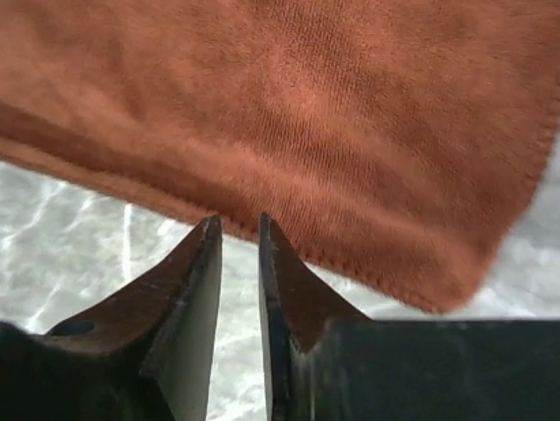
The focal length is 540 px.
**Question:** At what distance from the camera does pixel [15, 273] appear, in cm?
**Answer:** around 27.4 cm

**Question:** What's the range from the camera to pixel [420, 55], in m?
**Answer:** around 0.172 m

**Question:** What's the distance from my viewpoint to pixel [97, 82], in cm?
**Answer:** around 20.3 cm

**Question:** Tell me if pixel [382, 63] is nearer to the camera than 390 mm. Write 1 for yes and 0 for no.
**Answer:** 1

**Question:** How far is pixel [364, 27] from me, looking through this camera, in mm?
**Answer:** around 172 mm

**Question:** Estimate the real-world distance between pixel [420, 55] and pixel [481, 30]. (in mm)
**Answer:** around 20 mm

